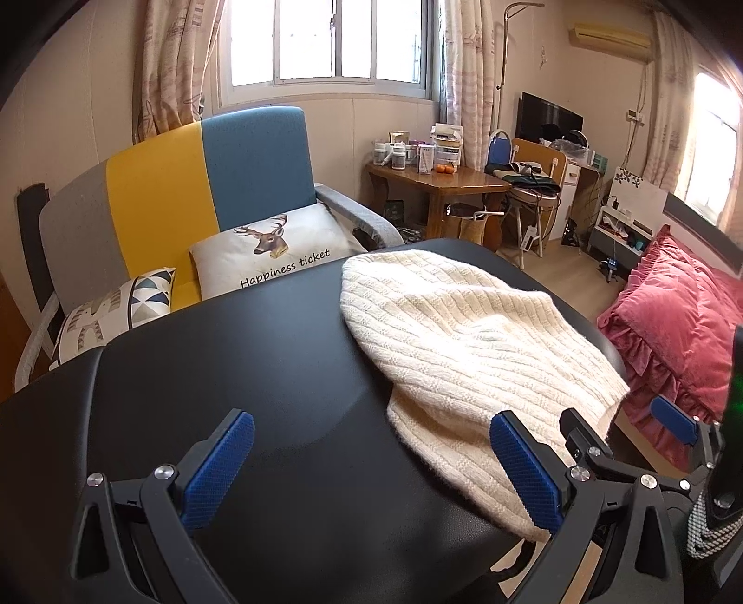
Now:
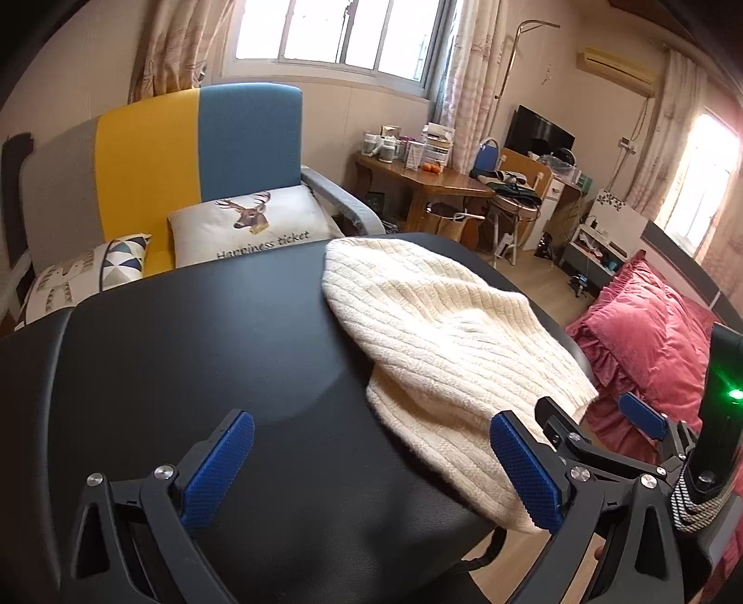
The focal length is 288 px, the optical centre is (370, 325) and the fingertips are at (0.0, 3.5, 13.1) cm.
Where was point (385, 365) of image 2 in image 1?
[402, 385]
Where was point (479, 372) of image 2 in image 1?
[497, 384]
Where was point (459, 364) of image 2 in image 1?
[476, 377]
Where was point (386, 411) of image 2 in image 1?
[406, 430]
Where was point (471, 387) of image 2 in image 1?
[488, 402]
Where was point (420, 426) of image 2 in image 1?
[440, 443]
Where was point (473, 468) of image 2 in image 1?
[493, 483]
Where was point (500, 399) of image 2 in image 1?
[519, 411]
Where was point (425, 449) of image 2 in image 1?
[444, 467]
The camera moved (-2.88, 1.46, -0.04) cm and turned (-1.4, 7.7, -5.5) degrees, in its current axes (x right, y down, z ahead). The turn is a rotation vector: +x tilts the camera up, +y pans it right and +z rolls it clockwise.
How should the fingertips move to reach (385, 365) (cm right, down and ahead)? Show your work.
Same point in image 1: (402, 385)
Lens distortion: small
Corrected for the turn = (402, 385) rotated by (1.4, -7.7, 5.5) degrees = (358, 378)
Shift in x = 358 - 385 = -27 px
Pixels from centre = 358 - 370 = -12 px
Depth = (focal length * move right - pixels from centre * move ahead) / shift = (288 * (-2.88) - (-12) * (-0.04)) / (-27) = (-829.44 - 0.48) / (-27) = -829.92 / (-27) = 30.7 cm
Right of the camera = (x - centre x) * depth / focal length = (385 - 370) * 30.7 / 288 = 1.6 cm
Down from the camera = (y - centre y) * depth / focal length = (365 - 325) * 30.7 / 288 = 4.3 cm
From the fingertips = (right, down, depth) - fingertips = (1.6, 4.3, 30.7) - (0.0, 3.5, 13.1) = (1.6, 0.8, 17.6) cm
Between the fingers? no
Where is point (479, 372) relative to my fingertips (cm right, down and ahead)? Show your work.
Same point in image 1: (497, 384)
Lens distortion: too large to triangulate
Depth ~ 29.0 cm
Right of the camera ~ 11.7 cm
Down from the camera ~ 5.1 cm
From the fingertips = (right, down, depth) - fingertips = (11.7, 5.1, 29.0) - (0.0, 3.5, 13.1) = (11.7, 1.6, 15.9) cm
Between the fingers? no
